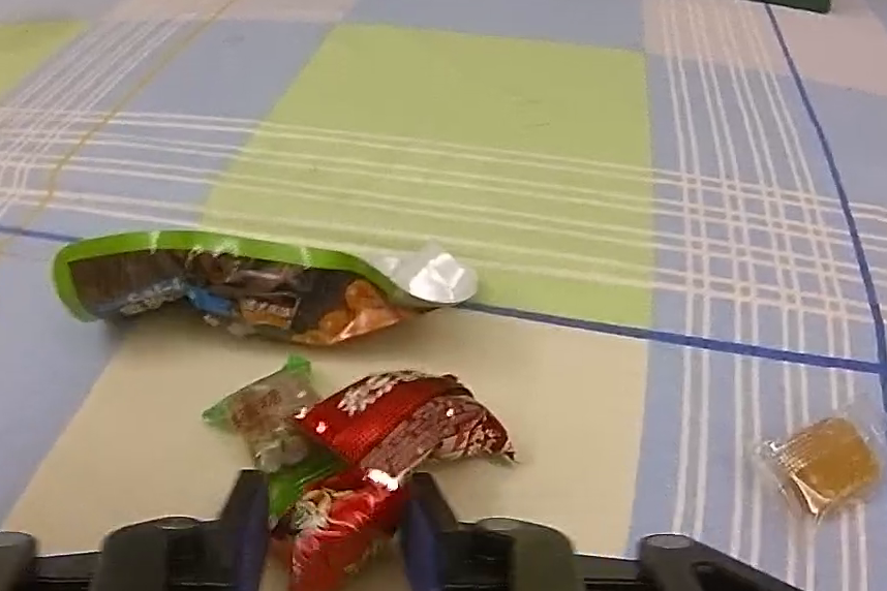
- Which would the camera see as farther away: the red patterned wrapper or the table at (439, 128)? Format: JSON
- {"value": "table"}
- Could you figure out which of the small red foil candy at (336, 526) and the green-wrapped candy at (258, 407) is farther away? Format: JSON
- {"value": "green-wrapped candy"}
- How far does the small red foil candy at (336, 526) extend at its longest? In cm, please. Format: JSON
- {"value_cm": 2.8}
